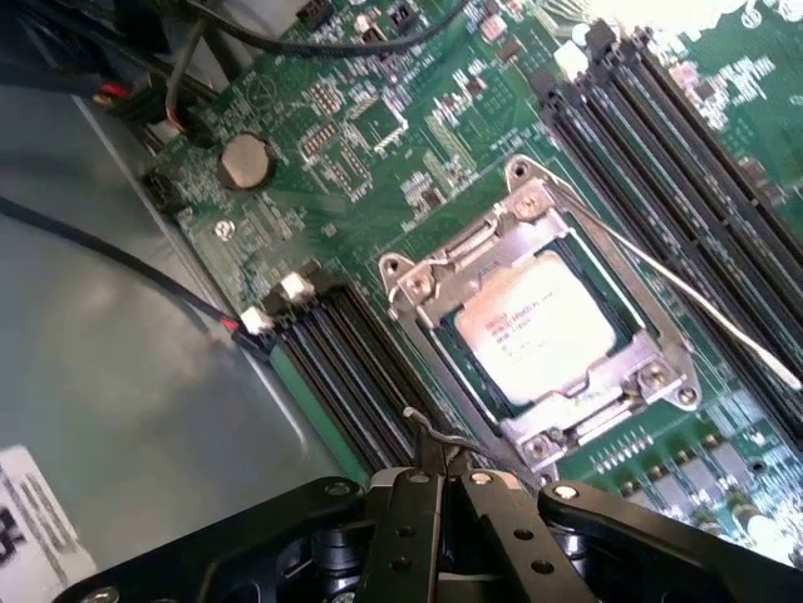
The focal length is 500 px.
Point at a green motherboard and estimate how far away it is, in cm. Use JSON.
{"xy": [394, 145], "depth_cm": 17.9}
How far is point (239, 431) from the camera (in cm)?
16.3
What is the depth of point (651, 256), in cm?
15.8
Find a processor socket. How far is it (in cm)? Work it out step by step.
Position in the image: (542, 333)
Edges: (451, 399), (629, 264)
Apparent size = √((629 - 451)² + (399 - 264)²) = 223 px
Physical size ≈ 7.6 cm
Depth = focal length × physical size / apparent size = 500 × 7.6 / 223 = 17.0 cm
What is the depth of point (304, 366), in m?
0.188
